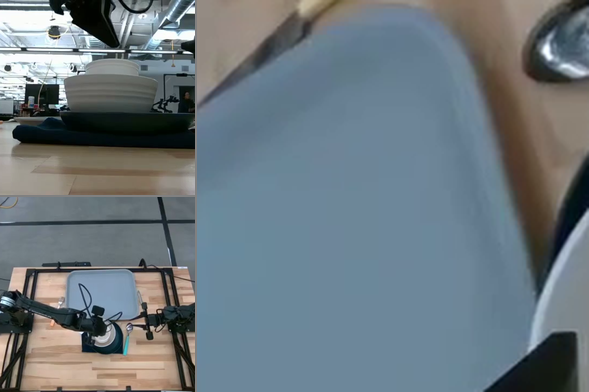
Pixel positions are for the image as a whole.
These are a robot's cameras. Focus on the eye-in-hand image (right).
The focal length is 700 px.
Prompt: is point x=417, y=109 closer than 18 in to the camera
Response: yes

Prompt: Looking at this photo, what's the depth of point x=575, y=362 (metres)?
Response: 0.093 m

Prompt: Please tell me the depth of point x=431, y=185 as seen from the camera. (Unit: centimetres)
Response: 33.0 cm

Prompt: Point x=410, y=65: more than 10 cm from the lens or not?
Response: yes

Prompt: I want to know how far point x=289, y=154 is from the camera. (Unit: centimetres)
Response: 39.1 cm

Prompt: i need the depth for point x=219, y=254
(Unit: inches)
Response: 16.0 in

